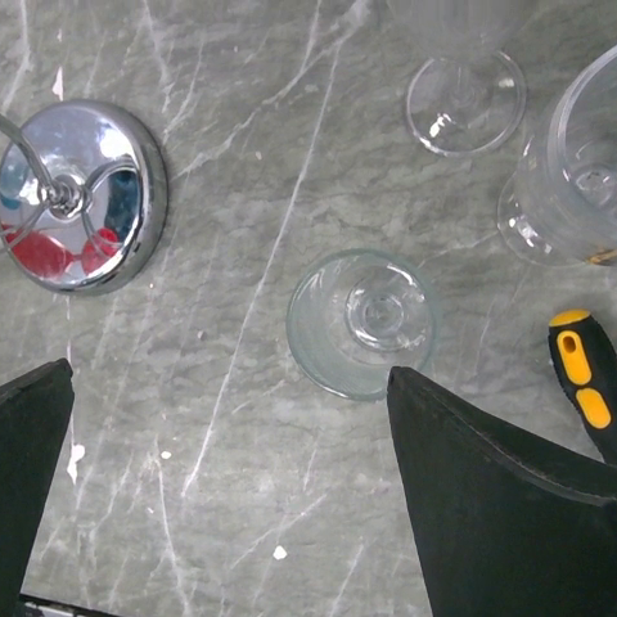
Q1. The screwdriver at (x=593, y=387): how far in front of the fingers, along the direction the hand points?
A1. Around 7.4 cm

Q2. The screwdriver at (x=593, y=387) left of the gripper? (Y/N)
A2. N

